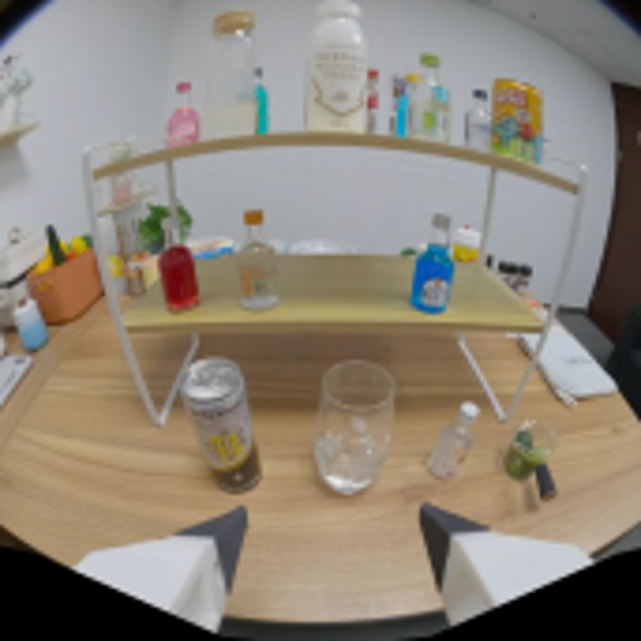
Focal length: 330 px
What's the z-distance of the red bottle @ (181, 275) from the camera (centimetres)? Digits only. 30.6
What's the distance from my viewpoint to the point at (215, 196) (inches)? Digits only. 77.2
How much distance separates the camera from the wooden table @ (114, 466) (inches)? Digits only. 12.5
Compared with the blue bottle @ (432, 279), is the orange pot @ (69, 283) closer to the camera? no
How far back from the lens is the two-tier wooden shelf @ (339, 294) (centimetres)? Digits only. 35.7
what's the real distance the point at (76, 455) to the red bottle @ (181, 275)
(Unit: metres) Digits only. 0.293
